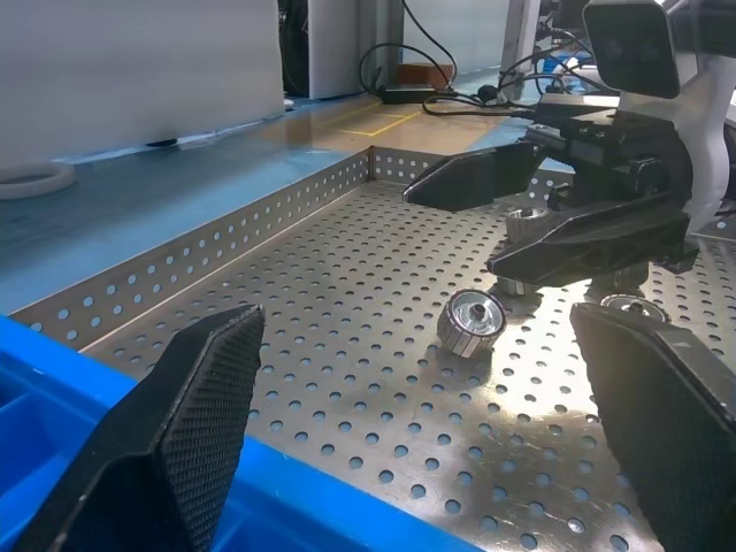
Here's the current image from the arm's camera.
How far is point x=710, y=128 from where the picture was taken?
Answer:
It's about 19 cm away.
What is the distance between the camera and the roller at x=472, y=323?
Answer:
About 26 cm from the camera.
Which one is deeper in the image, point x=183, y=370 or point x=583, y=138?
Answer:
Probably point x=583, y=138.
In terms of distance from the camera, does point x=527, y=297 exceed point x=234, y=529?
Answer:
yep
